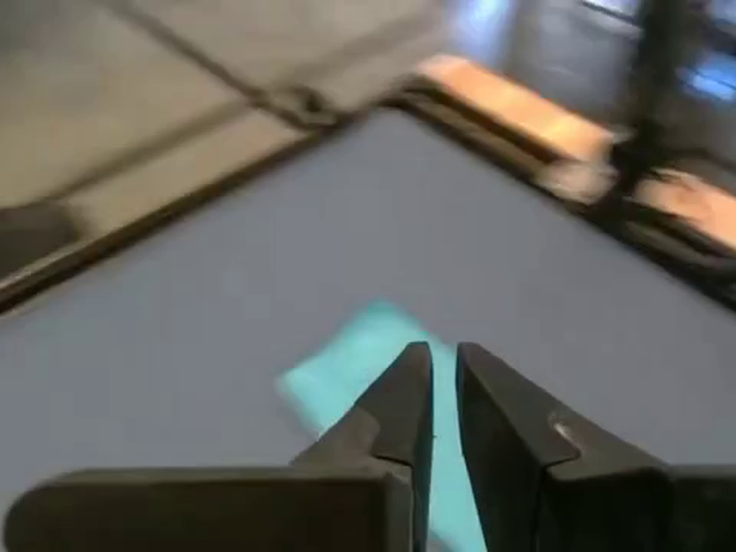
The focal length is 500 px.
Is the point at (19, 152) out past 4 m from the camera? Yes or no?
no
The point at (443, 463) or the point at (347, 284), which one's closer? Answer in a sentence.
In the depth comparison of the point at (347, 284) and the point at (443, 463), the closer one is the point at (443, 463).
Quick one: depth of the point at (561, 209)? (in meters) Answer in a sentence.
Seen from the camera, the point at (561, 209) lies at a depth of 0.671 m.
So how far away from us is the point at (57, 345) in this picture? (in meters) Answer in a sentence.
The range from the camera to the point at (57, 345) is 0.515 m.
